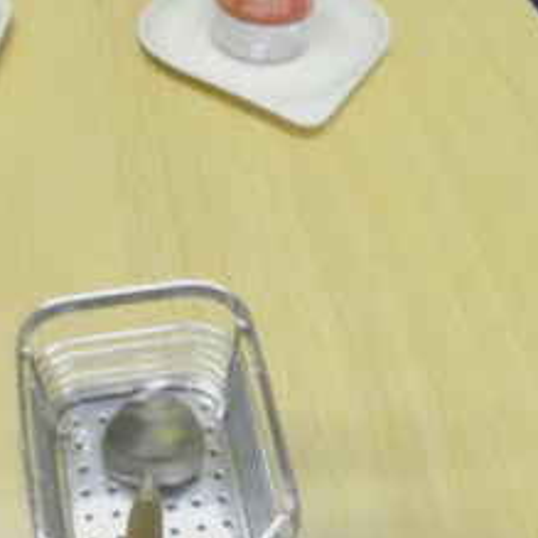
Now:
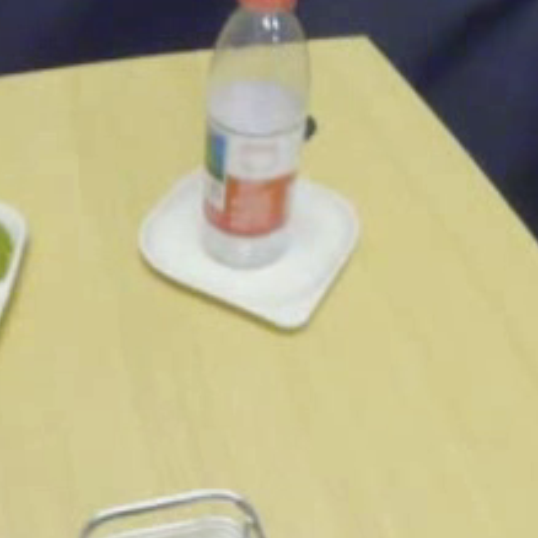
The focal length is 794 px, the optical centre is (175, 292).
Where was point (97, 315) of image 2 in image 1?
[82, 101]
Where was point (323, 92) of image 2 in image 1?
out of view
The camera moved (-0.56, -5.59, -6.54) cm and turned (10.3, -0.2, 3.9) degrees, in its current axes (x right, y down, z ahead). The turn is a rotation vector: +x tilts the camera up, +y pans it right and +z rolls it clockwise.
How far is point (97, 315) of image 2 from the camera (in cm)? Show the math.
Match in image 1: (82, 101)
Lens distortion: too large to triangulate
Estimated depth ≈ 52.0 cm
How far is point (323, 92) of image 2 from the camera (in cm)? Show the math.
Match in image 1: out of view, so can't triangulate
Estimated depth ≈ 70.7 cm
